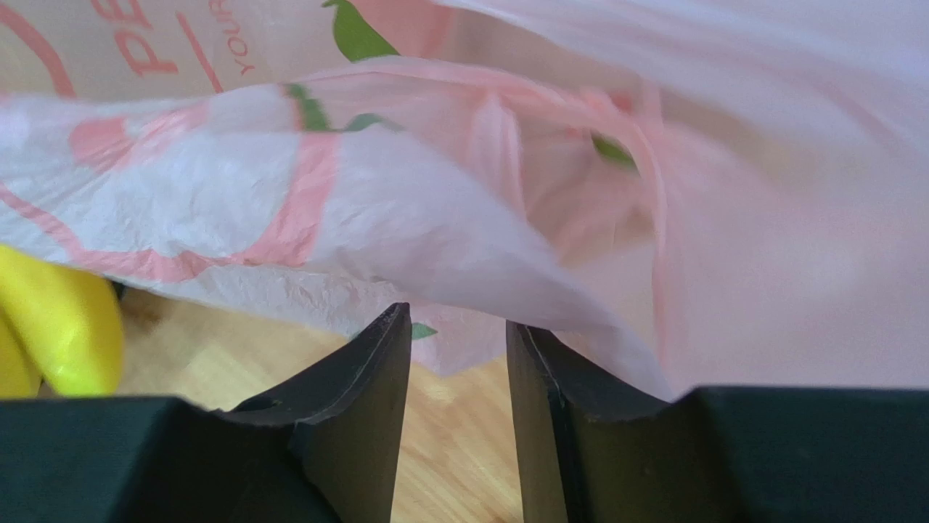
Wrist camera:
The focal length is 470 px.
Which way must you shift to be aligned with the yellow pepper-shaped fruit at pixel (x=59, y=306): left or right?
To center on the yellow pepper-shaped fruit at pixel (x=59, y=306), the arm must translate left.

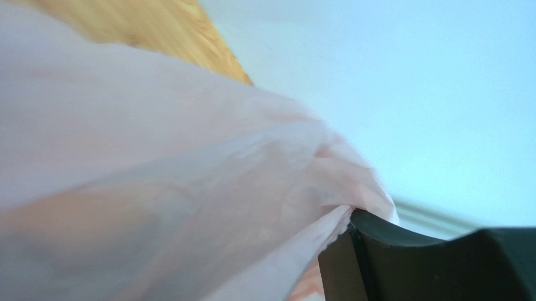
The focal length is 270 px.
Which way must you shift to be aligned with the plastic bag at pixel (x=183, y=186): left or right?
To center on the plastic bag, the arm must translate left.

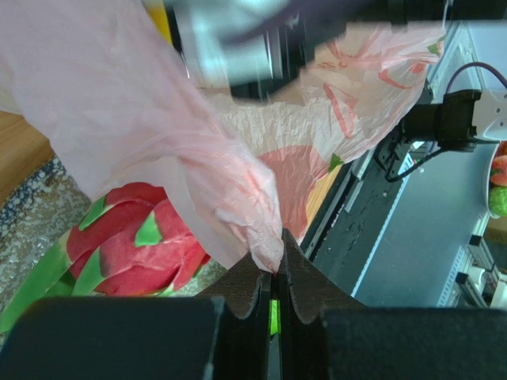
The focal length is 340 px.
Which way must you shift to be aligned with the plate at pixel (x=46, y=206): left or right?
To center on the plate at pixel (x=46, y=206), the arm must translate left.

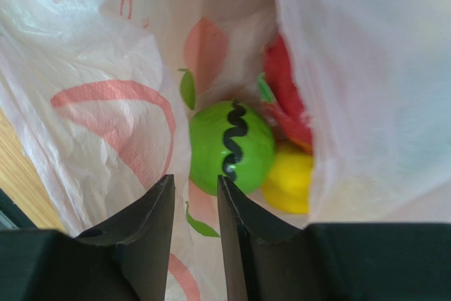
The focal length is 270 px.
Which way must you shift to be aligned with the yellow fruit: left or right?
To center on the yellow fruit, the arm must translate right.

